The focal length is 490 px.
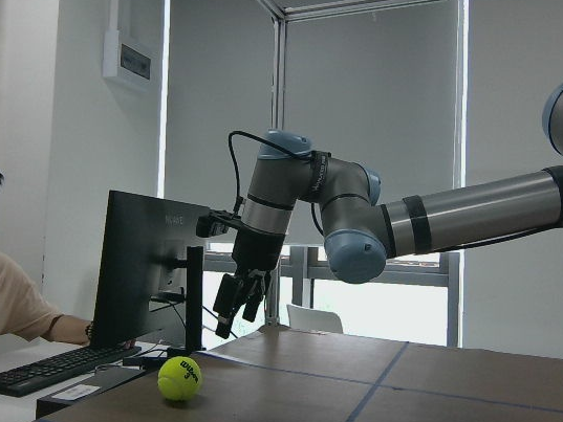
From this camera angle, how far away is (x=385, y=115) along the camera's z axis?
2.51 meters

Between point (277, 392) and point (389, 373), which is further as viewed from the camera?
point (389, 373)

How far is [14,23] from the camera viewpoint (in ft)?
7.39

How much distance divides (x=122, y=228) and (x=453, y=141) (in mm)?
1862

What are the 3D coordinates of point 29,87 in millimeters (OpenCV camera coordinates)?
(-1132, -557, 2213)

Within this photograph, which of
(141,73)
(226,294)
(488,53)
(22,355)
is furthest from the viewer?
(141,73)

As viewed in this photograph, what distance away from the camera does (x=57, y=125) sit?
86.59 inches

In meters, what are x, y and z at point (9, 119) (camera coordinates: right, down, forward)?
(-1.232, -0.414, 2.231)

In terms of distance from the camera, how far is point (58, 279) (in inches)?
87.10

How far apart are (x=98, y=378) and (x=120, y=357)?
369mm

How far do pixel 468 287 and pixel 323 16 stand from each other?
1.48m

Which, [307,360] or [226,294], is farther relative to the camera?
[307,360]

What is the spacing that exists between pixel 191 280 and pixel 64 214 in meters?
1.33

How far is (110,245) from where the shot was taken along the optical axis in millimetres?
953

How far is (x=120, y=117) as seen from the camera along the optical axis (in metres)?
2.60

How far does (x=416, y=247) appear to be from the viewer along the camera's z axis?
609mm

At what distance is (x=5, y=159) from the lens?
2224 mm

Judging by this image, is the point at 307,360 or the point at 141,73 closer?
the point at 307,360

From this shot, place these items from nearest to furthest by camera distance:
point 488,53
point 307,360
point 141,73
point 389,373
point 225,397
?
point 225,397 → point 389,373 → point 307,360 → point 488,53 → point 141,73

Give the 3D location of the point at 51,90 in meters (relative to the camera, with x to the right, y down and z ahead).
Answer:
(-1.013, -0.533, 2.170)

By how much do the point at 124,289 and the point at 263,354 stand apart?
33.0cm

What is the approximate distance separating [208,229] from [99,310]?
347mm

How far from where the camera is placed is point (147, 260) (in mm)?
1095
